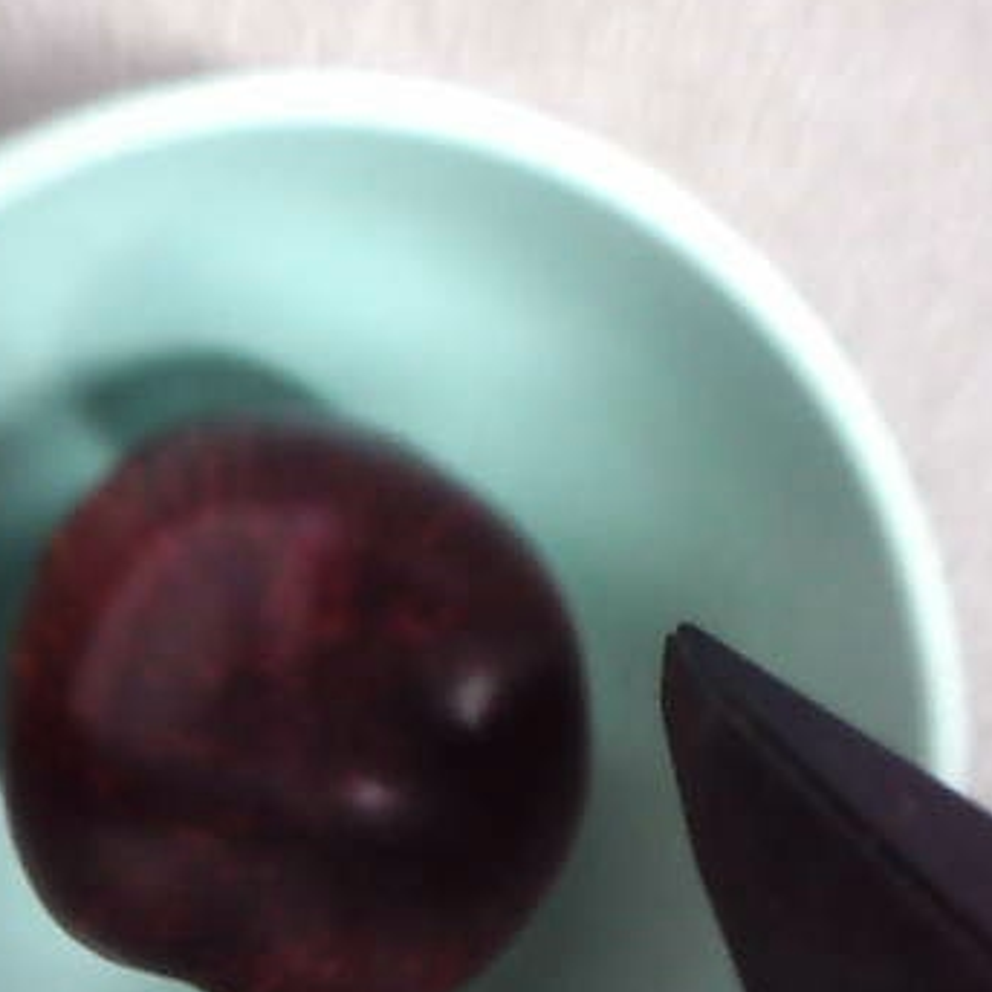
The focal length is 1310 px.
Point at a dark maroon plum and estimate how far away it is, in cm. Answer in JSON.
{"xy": [296, 712], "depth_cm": 11.3}
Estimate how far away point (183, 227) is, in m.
0.15
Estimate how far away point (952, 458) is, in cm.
19.0
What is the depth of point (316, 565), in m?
0.12
